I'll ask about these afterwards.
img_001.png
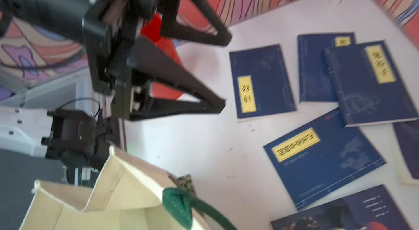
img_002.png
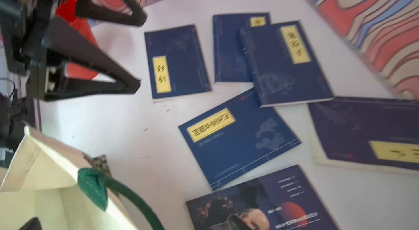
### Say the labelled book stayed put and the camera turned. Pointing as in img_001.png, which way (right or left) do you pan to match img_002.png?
Right.

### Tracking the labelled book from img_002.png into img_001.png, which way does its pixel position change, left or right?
Right.

